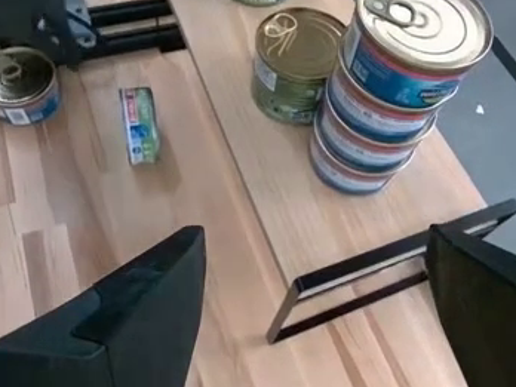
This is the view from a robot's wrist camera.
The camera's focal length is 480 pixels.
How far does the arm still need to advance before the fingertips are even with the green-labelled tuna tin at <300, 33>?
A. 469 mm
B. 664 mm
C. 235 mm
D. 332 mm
D.
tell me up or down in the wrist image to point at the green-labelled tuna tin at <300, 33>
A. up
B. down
A.
